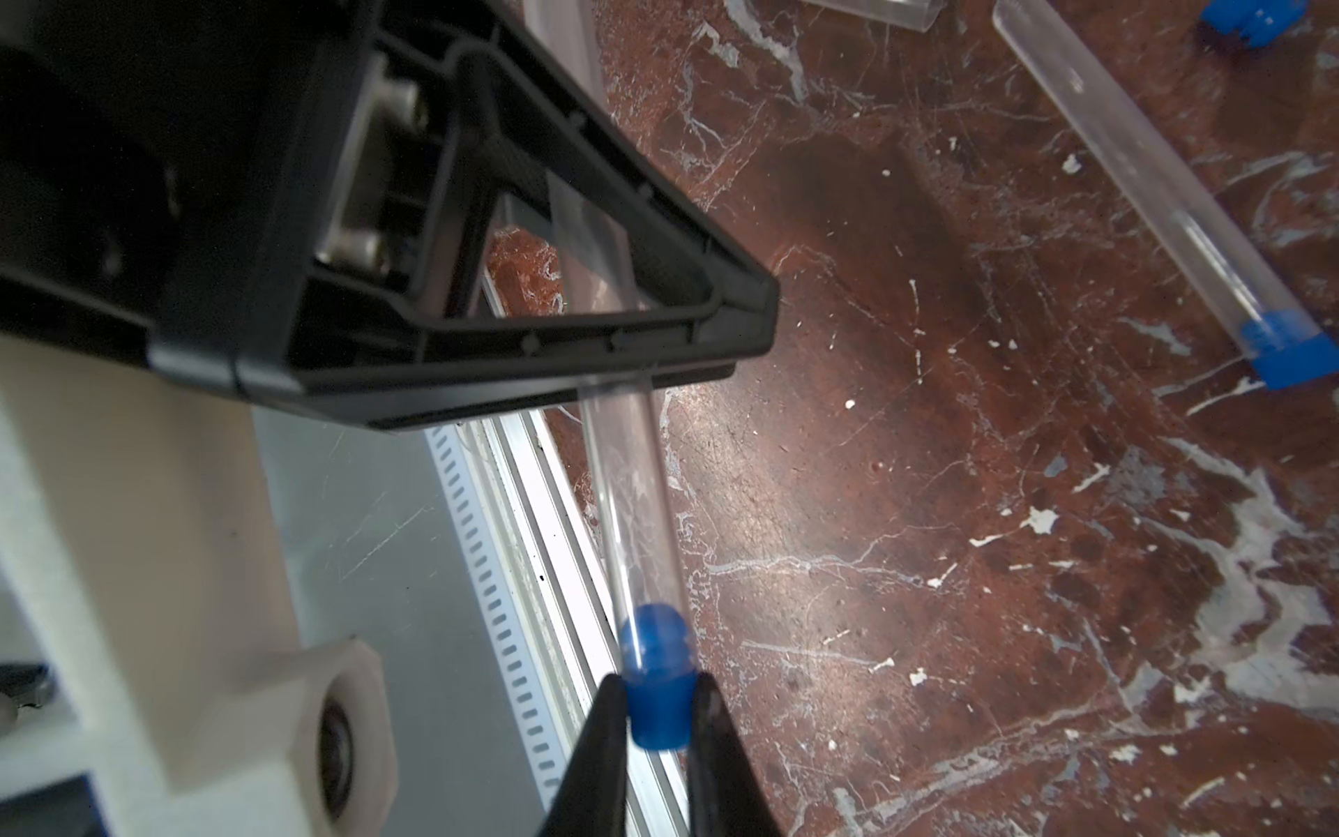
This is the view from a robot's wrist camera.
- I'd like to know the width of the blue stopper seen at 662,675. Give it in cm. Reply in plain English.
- Close to 1.4 centimeters.
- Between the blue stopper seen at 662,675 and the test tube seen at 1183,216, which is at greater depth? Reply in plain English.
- The test tube is the farther one.
